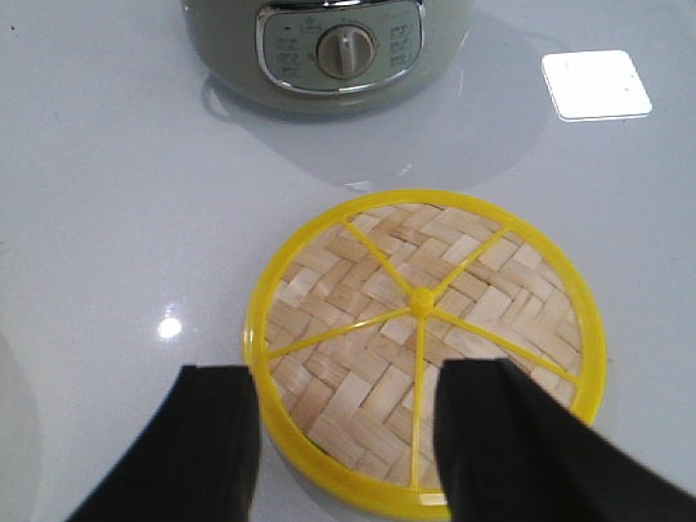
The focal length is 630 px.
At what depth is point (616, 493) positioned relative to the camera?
72 mm

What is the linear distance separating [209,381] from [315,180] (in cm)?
40.1

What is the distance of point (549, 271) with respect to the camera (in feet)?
1.358

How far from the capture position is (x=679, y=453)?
1.227ft

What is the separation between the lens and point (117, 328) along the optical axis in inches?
16.70

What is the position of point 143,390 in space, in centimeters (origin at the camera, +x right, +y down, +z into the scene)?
(-12.8, 8.1, 40.0)

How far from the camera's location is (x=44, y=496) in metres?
0.365

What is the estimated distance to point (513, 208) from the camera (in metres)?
0.475

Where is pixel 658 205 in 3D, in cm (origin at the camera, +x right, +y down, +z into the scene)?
(22.8, -4.2, 47.4)

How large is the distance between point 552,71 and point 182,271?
0.363 m

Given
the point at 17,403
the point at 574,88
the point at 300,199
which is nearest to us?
the point at 17,403

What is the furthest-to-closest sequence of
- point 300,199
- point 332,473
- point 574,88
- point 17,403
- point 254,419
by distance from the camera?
1. point 574,88
2. point 300,199
3. point 17,403
4. point 332,473
5. point 254,419

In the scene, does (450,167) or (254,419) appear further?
(450,167)

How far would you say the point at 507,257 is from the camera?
1.359 feet

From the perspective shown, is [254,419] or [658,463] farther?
[658,463]

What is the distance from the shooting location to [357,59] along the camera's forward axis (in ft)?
1.468

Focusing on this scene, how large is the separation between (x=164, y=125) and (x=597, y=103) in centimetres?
36.5

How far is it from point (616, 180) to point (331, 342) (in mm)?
264

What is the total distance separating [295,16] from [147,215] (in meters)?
0.183

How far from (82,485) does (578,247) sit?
0.355m

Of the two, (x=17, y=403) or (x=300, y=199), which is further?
(x=300, y=199)

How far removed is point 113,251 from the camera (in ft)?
1.506

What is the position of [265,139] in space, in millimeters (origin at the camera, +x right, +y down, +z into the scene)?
(-68, -101, 520)
